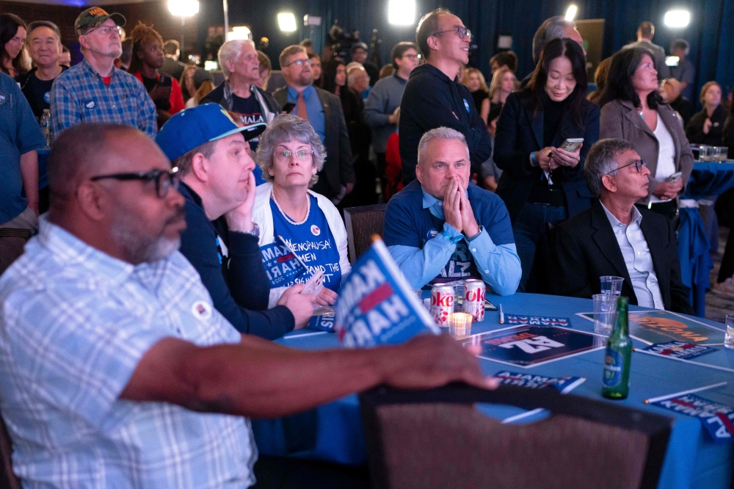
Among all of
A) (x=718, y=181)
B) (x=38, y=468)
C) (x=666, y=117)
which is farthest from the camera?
(x=718, y=181)

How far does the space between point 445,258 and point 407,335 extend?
1.45m

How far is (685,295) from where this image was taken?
9.47ft

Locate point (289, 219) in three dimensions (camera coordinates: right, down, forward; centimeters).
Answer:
(-32, -10, 271)

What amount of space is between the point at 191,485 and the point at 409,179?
2699mm

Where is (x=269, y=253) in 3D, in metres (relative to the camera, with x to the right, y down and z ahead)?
(-0.37, 0.04, 2.52)

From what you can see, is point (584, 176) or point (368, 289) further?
point (584, 176)

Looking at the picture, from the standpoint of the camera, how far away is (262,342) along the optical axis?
1.63 metres

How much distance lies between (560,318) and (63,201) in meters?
1.56

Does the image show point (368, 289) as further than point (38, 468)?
No

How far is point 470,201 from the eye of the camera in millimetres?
2705

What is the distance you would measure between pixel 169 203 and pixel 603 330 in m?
1.36

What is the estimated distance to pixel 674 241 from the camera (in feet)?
9.76

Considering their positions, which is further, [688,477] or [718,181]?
[718,181]

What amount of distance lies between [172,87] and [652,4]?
8128 mm

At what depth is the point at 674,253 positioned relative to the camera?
2.94m

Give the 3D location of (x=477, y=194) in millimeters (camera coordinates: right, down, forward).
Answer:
(456, -207, 2713)

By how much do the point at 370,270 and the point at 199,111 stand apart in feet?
3.93

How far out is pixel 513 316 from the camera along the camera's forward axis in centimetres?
218

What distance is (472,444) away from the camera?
102cm

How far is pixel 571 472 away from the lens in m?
1.01

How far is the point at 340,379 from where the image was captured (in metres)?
0.99

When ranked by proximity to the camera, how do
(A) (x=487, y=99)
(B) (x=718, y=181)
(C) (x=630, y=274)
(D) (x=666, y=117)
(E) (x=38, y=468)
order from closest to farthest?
1. (E) (x=38, y=468)
2. (C) (x=630, y=274)
3. (D) (x=666, y=117)
4. (B) (x=718, y=181)
5. (A) (x=487, y=99)
